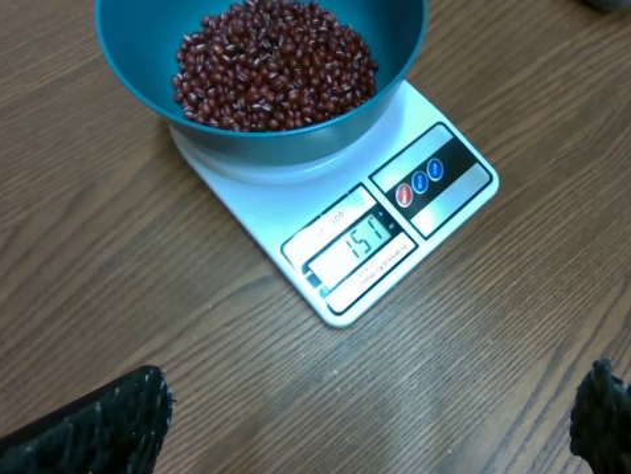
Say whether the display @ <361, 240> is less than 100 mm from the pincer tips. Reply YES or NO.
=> NO
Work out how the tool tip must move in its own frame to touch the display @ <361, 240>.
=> left: 12 mm, down: 46 mm, forward: 170 mm
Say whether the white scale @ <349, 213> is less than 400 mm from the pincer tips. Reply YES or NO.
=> YES
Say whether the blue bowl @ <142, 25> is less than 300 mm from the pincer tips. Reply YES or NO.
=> YES
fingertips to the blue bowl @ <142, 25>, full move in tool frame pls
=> left: 135 mm, up: 75 mm, forward: 198 mm
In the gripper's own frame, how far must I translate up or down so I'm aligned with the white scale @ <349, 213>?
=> down: 32 mm
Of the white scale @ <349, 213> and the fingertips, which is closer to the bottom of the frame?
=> the fingertips
